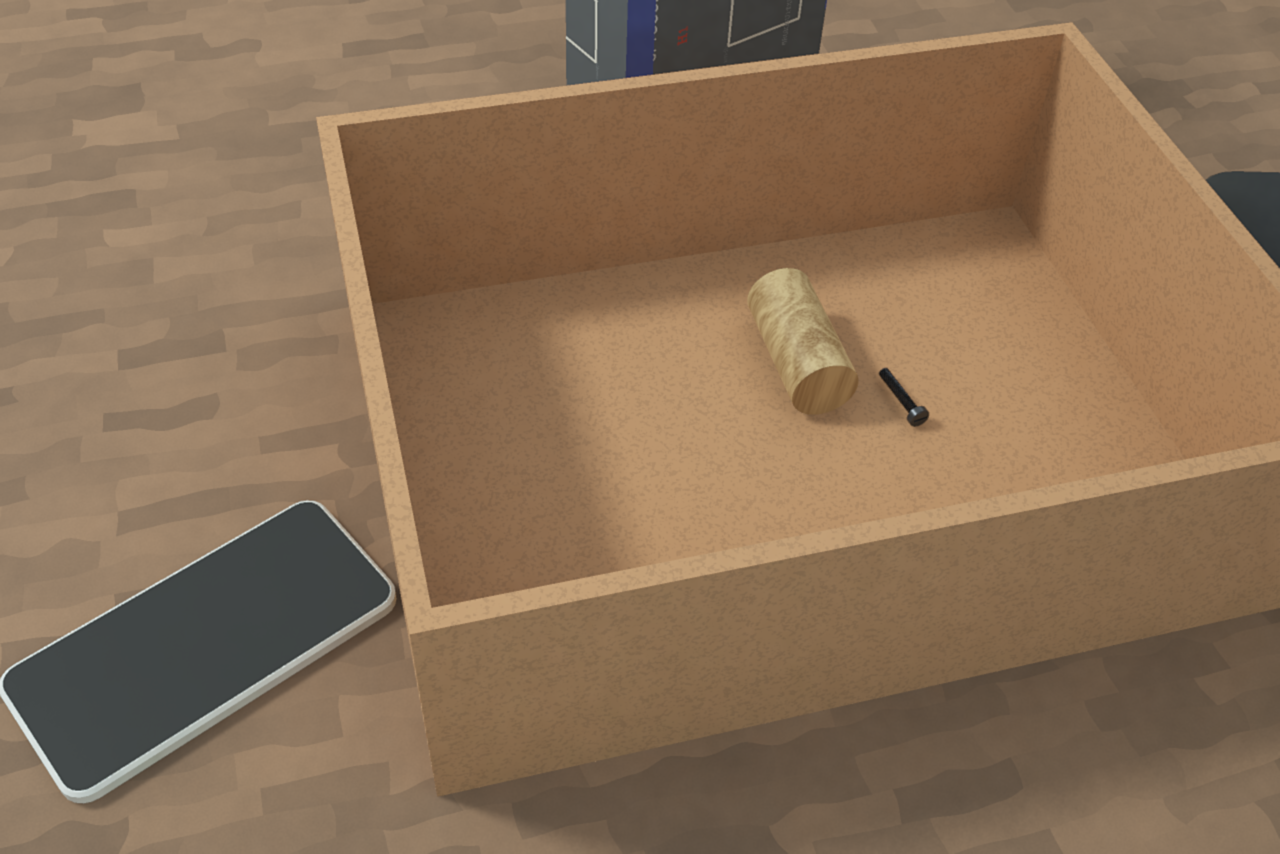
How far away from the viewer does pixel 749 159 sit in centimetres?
73.4

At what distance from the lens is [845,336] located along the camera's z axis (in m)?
0.73

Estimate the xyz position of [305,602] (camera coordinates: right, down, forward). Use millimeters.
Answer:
(-148, 78, 605)

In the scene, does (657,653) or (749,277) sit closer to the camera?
(657,653)

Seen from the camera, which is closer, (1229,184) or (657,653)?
(657,653)

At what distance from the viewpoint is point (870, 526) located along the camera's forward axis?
19.78 inches

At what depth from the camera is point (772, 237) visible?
0.78 m

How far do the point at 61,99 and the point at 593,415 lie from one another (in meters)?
0.43

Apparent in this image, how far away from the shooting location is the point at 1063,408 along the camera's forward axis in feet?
2.31

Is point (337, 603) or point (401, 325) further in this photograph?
point (401, 325)

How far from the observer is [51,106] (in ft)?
2.79

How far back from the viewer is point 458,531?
64.0 cm

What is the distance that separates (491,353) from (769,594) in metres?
0.27

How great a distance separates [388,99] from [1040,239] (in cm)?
41.1

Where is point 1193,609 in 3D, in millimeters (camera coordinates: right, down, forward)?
(246, 81, 608)

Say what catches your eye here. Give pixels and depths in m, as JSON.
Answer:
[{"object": "cylinder", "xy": [802, 342], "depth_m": 0.683}]

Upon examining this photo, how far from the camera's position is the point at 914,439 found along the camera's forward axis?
0.69 m

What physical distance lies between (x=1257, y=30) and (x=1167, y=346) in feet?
1.30
